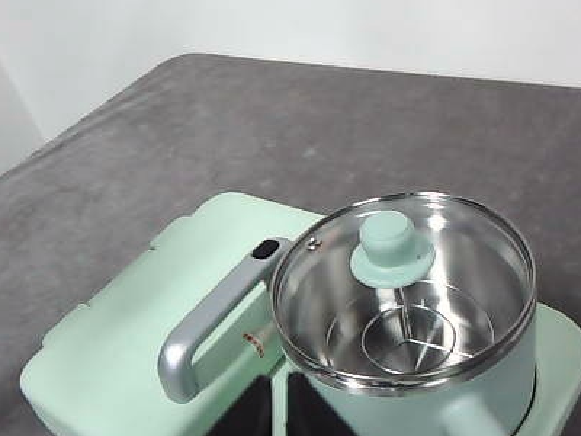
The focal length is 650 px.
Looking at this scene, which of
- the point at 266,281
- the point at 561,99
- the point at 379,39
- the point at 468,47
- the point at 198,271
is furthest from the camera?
the point at 379,39

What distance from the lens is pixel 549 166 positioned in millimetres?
667

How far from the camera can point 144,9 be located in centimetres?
112.8

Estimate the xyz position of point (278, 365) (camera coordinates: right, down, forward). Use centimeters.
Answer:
(-0.9, 10.8, 47.7)

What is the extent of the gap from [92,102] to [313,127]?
29.39 inches

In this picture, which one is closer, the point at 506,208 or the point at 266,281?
the point at 266,281

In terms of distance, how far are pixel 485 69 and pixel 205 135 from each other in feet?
1.213

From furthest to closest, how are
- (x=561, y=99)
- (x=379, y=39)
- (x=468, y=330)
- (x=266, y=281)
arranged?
(x=379, y=39) > (x=561, y=99) > (x=266, y=281) > (x=468, y=330)

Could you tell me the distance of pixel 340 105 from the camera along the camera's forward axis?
2.840 ft

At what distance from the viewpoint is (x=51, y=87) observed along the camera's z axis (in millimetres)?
1481

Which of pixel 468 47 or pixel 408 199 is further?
pixel 468 47

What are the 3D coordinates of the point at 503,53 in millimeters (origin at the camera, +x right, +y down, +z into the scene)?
(254, -197, 800)

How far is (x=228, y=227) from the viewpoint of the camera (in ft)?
1.837

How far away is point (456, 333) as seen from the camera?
394 millimetres

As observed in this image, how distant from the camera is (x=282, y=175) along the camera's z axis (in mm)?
770

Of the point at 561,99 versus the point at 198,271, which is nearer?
the point at 198,271

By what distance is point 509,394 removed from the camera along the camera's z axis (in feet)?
1.198

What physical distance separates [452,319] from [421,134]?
1.317 feet

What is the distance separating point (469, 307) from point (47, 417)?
0.309 meters

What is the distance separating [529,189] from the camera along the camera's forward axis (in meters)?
0.648

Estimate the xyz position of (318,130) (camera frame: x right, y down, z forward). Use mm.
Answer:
(36, -111, 830)

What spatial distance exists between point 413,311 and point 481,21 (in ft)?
1.646

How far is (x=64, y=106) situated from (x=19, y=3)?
24.2 cm
